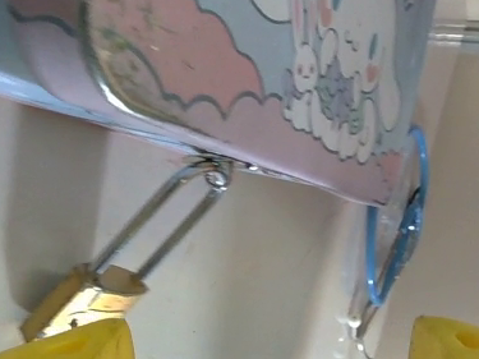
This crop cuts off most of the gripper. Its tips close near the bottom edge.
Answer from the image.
Relative to the gripper, how far over to the left or right is the padlock near 79,303? A rough figure will do. Answer: Should be 5 centimetres left.
Would the padlock near 79,303 remain out ahead of the end effector after it moves 8.7 centimetres forward? Answer: Nope
